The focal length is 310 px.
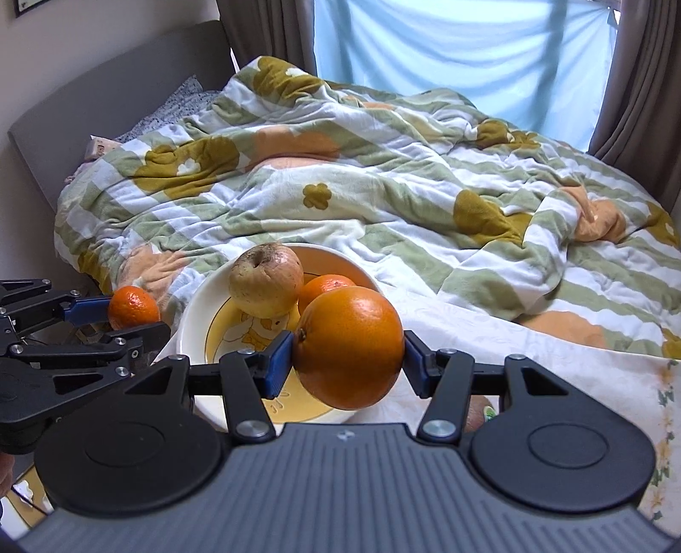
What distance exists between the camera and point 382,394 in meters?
0.12

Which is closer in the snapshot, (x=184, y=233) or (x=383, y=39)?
(x=184, y=233)

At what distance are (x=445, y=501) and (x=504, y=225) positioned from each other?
63.0 cm

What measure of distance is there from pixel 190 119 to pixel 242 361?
102.8 cm

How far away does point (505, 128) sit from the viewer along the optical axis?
2.882ft

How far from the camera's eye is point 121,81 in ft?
2.65

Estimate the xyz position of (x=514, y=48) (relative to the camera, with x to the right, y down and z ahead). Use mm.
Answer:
(676, -842, 905)

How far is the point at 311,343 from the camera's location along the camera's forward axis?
116mm

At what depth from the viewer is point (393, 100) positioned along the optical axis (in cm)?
100.7

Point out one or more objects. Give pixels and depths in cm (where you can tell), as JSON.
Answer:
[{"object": "grey headboard", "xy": [107, 102], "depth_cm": 78.3}, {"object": "mandarin", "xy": [133, 307]}, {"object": "large orange", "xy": [349, 347], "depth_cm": 11.1}]

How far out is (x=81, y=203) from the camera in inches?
25.14

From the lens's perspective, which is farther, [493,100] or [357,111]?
[493,100]

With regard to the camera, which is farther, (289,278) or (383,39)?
(383,39)

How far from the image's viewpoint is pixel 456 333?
28.6 cm

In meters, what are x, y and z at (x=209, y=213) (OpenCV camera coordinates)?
(-0.326, -0.117, 0.717)

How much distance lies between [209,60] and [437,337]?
4.839 feet

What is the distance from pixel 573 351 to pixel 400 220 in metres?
0.45

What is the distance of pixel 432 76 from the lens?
115.6cm
